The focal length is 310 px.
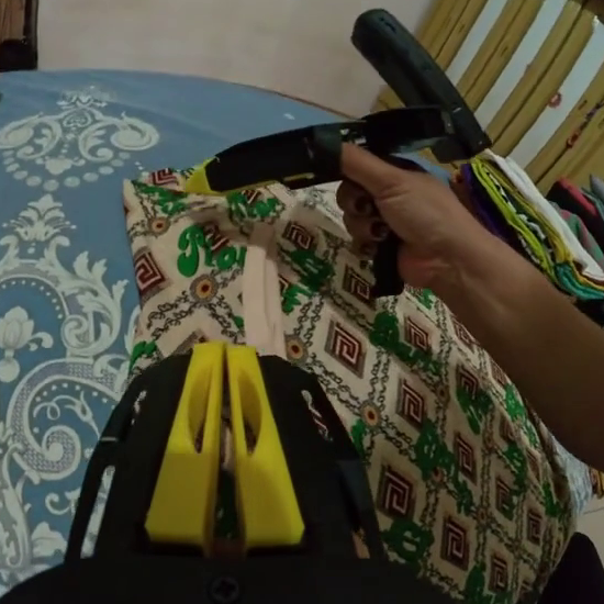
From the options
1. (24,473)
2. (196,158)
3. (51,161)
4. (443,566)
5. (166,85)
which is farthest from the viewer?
(166,85)

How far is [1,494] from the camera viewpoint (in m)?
0.139

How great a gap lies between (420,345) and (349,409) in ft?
0.651

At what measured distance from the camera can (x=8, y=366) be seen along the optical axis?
0.677 ft

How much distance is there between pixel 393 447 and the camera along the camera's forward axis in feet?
1.198

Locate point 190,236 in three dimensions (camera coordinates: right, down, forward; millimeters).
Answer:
(-146, -92, 395)

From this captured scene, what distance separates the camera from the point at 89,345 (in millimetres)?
265

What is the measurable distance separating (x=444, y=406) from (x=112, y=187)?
0.622 meters

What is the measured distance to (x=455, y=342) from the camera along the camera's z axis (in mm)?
552

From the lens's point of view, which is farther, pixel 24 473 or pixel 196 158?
pixel 196 158

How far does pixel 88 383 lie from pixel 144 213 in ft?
0.824

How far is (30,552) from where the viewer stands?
125mm

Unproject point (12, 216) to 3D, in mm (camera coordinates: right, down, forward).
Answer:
(-396, -146, 304)

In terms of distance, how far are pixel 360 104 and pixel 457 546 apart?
13.316 ft

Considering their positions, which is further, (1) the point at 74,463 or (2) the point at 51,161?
(2) the point at 51,161

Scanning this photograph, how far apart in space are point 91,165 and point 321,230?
0.421 m

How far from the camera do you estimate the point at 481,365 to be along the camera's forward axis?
0.561 metres

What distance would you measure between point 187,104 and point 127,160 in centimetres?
32.8

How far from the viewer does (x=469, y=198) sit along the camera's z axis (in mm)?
1128

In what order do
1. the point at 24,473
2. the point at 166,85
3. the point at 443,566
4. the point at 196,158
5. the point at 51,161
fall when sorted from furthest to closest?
1. the point at 166,85
2. the point at 196,158
3. the point at 51,161
4. the point at 443,566
5. the point at 24,473

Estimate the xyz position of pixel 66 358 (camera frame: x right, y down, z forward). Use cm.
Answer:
(-23.5, 5.0, 24.5)

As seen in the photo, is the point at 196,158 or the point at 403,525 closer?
the point at 403,525

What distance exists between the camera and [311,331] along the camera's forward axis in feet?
1.354
